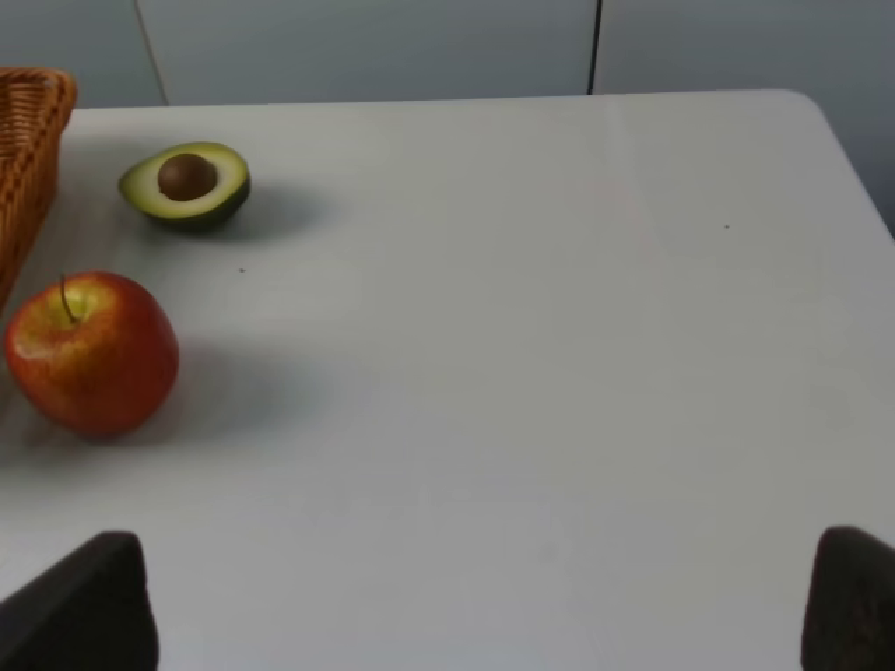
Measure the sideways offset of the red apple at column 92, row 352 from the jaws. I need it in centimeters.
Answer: left: 17.3
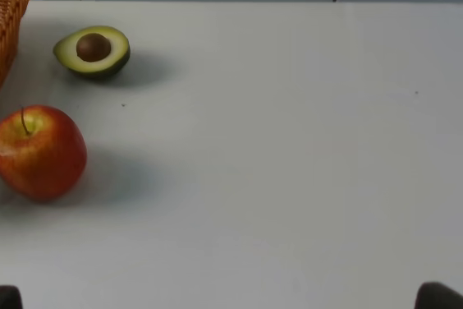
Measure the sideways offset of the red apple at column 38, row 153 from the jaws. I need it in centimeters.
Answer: left: 13.6
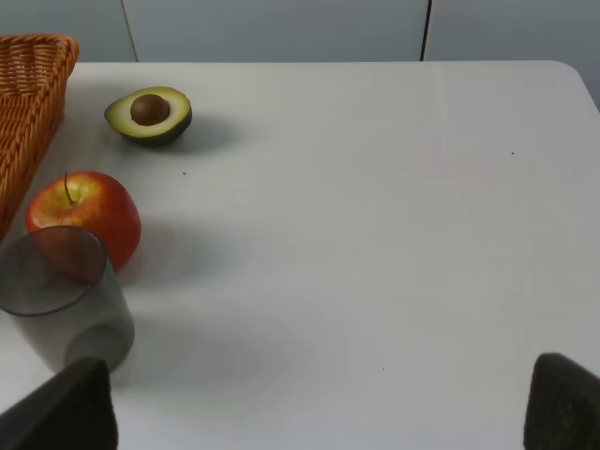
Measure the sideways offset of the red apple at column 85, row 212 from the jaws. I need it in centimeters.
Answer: left: 15.8
